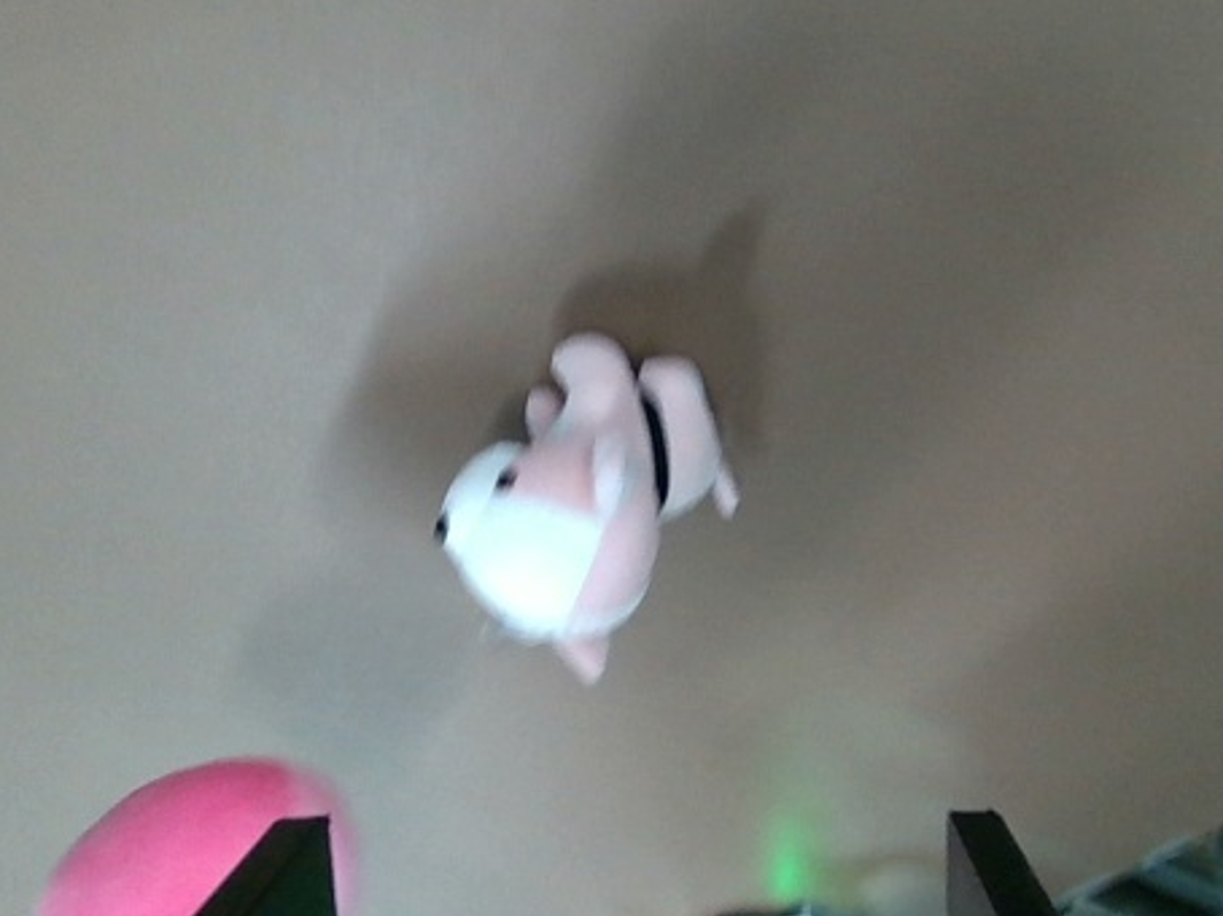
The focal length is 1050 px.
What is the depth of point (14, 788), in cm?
107.0
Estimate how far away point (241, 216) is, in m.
0.586
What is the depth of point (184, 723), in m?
0.956
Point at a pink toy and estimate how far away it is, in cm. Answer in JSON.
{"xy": [550, 524], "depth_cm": 52.5}
